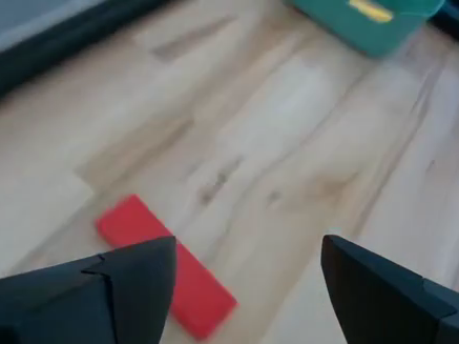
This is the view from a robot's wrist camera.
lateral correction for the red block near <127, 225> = Left
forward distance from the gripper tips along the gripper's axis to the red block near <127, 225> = 3in
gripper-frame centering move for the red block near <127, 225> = 2in left; 1in down
